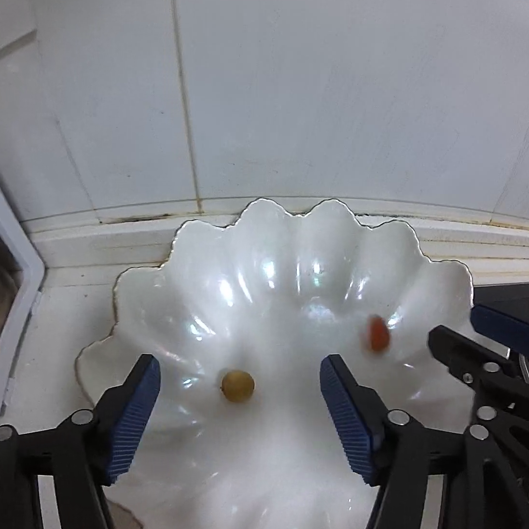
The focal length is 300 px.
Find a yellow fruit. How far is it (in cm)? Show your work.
Pixel: (238, 386)
Edge pixels: (221, 382), (254, 390)
Size in the image = sqrt((254 - 221)**2 + (390 - 382)**2) = 34 px
Real size ~ 2.3 cm
Distance = focal length * real size / size in the image = 300 * 2.3 / 34 = 20.3 cm
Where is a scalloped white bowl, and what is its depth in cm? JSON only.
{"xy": [194, 263], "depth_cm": 21.6}
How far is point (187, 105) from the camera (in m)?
0.19
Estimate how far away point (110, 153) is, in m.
0.22
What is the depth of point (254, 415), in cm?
19.0
